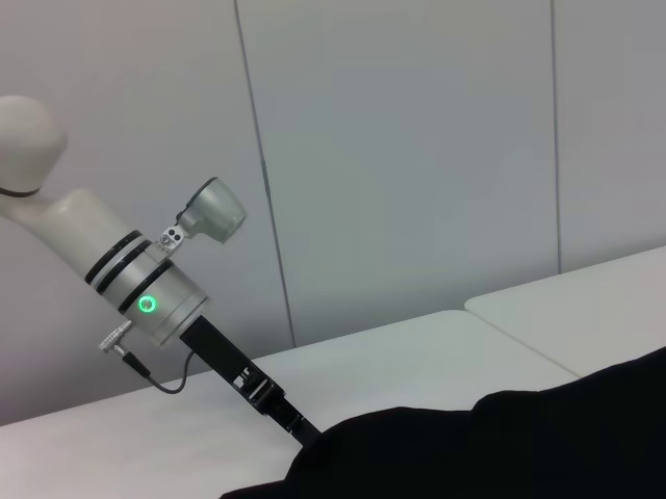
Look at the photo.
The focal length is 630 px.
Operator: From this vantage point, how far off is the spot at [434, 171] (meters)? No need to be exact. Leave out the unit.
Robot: 0.80
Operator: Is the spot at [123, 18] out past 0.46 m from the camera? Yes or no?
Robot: yes
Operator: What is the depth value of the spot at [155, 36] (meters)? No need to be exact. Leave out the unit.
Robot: 0.69
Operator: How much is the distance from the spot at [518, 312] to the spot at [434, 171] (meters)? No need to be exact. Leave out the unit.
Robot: 0.20
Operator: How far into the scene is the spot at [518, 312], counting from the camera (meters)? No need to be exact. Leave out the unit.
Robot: 0.76
